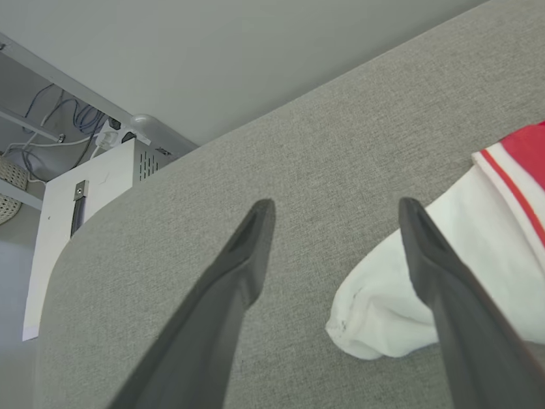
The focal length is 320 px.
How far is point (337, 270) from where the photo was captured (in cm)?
18.2

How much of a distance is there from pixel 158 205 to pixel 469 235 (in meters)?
0.243

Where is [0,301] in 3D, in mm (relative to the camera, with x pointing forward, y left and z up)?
(1020, 772, -275)

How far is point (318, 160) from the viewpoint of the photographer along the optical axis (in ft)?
0.715

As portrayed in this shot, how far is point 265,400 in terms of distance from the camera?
0.588 feet

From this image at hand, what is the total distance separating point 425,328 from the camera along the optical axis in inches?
5.48

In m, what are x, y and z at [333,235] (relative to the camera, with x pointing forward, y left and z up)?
(0.190, -0.037, -0.019)

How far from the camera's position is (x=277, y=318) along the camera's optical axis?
0.626ft

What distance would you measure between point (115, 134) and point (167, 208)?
0.755m

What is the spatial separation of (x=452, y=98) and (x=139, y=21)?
0.375m

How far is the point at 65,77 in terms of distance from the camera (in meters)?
0.465

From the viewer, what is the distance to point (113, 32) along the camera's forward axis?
40.4 centimetres

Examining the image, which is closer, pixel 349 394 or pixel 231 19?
pixel 349 394

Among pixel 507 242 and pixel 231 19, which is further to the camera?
pixel 231 19

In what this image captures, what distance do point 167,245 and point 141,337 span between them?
0.065 metres

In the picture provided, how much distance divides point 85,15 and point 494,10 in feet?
1.392

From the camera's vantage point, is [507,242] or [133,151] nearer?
[507,242]

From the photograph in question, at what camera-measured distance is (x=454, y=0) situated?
0.376 m

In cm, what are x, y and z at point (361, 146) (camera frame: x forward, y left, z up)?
(20.4, -5.9, 3.9)

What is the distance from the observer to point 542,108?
0.154m

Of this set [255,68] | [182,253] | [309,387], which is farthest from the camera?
[255,68]

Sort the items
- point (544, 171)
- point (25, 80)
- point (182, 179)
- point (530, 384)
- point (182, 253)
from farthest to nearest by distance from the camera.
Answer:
point (25, 80), point (182, 179), point (182, 253), point (544, 171), point (530, 384)

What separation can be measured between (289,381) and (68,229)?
63.3cm
